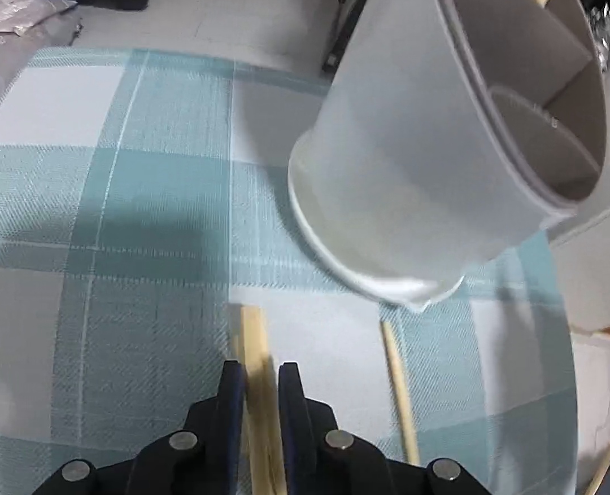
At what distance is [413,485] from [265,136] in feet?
0.582

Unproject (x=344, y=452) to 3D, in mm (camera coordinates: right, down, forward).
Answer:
(10, 44, 66)

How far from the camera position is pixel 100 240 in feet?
0.421

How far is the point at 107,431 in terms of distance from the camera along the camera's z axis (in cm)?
9.7

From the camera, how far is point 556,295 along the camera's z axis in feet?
0.782

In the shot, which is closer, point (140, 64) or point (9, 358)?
point (9, 358)

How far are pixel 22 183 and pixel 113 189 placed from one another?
48mm

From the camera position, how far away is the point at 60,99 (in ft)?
0.493

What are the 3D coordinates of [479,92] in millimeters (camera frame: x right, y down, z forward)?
(40, -36, 66)

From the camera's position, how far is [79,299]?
11.5 centimetres

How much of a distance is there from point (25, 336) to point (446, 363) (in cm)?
19.7

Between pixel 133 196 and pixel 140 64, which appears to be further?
pixel 140 64

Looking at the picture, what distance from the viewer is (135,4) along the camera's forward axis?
2.751 ft

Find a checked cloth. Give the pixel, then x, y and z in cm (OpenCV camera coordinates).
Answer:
[44,219], at (-11.2, -1.6, 12.1)

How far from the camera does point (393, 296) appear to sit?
158 mm

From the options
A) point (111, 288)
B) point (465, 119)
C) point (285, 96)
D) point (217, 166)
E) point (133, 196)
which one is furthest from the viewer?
point (285, 96)

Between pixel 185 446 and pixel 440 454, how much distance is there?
5.42 inches

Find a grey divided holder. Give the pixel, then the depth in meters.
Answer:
(445, 141), 0.081 meters

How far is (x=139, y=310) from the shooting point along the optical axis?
12.3 centimetres
